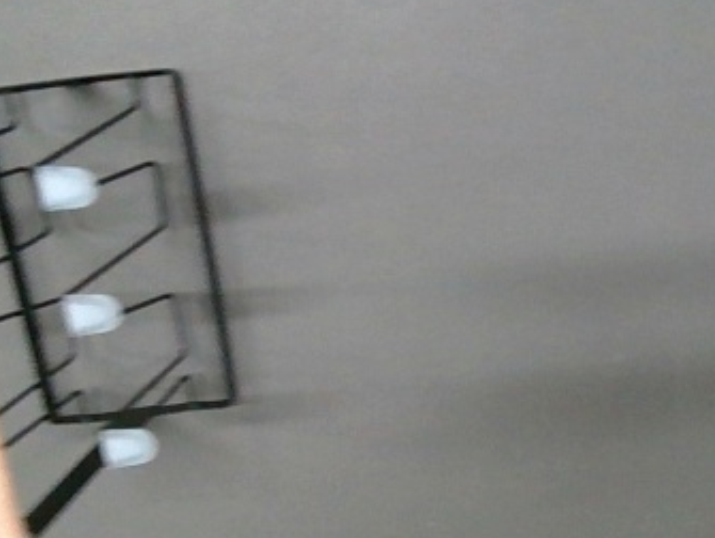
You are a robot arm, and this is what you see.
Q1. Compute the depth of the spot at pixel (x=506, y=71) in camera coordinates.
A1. 50.9 cm.

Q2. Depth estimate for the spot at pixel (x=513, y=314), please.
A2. 54.3 cm.

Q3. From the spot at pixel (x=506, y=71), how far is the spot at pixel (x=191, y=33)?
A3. 19.4 cm.

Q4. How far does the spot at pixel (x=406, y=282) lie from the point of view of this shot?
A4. 54.7 cm.

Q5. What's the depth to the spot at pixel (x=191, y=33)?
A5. 53.0 cm.

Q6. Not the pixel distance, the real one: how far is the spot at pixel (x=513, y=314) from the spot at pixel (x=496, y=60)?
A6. 16.2 cm.

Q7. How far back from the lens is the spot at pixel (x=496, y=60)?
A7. 50.9 cm.

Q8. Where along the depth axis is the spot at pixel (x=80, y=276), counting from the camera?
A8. 57.6 cm.

